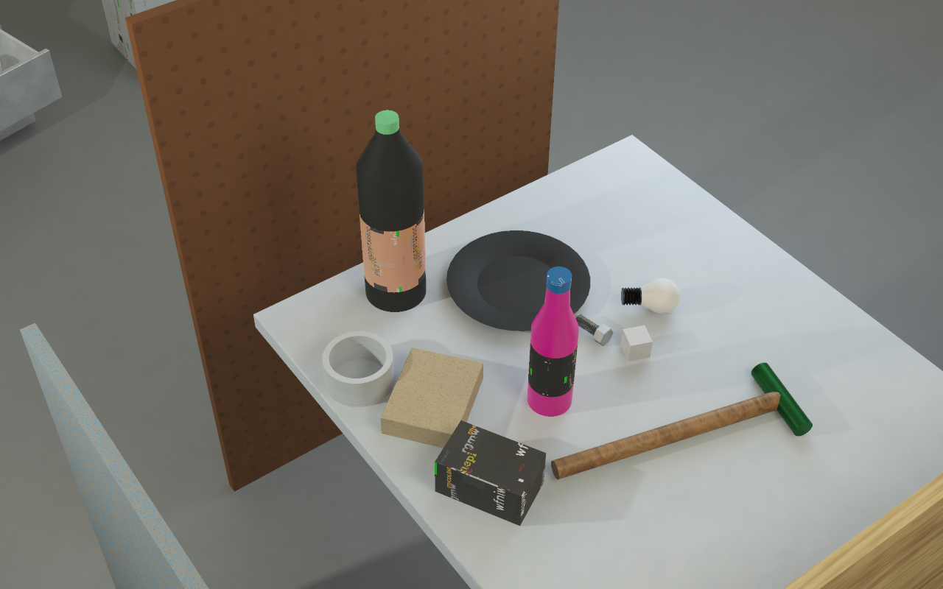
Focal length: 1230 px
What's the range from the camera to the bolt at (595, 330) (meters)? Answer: roughly 1.71 metres
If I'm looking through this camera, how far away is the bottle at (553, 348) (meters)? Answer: roughly 1.53 metres
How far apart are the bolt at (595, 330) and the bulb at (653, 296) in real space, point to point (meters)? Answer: roughly 0.10 metres
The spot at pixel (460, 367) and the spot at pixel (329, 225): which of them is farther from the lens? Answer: the spot at pixel (329, 225)
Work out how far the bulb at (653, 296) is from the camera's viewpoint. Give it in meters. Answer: roughly 1.72 metres
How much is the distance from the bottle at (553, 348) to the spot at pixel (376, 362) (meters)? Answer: roughly 0.28 metres
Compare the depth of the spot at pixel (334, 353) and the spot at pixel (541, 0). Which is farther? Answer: the spot at pixel (541, 0)
